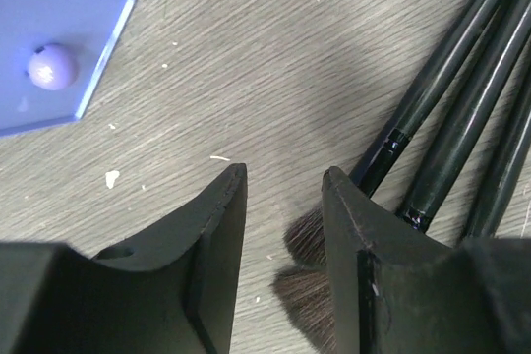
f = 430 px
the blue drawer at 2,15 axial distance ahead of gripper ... 4.0 cm.
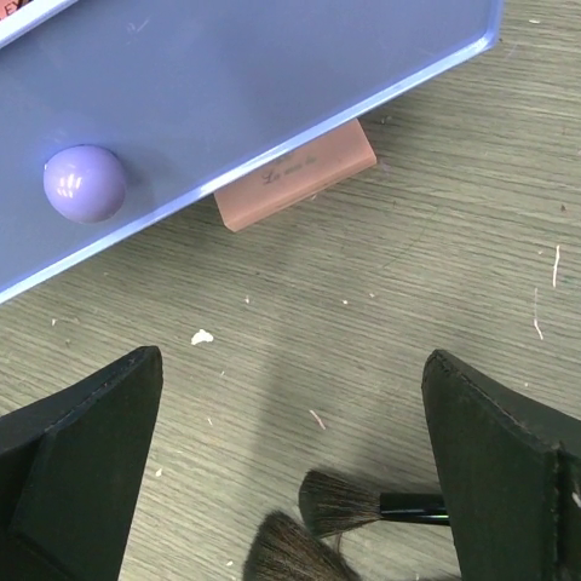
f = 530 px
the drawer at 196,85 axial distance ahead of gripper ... 3.2 cm.
